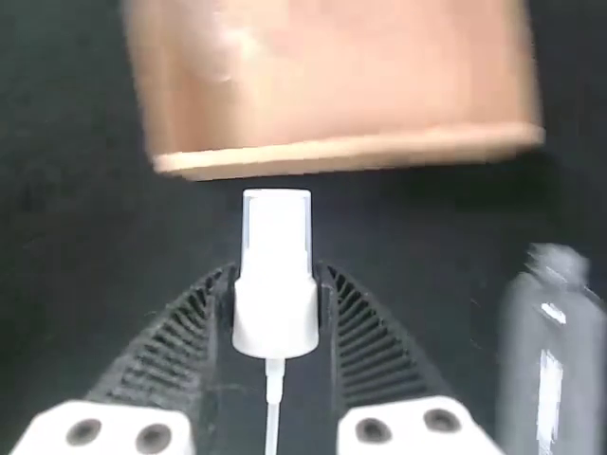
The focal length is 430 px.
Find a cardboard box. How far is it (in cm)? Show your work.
Pixel: (332, 105)
Edges: (136, 90), (538, 90)
Size in pixels = 538 - 136 = 402 px
Physical size ≈ 21.0 cm
Distance from the camera = focal length × physical size / size in pixels = 430 × 21.0 / 402 = 22.5 cm
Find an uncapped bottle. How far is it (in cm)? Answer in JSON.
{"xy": [552, 342], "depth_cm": 22.3}
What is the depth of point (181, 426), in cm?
7.5
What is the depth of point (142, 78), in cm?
22.9
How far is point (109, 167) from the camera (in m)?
0.228
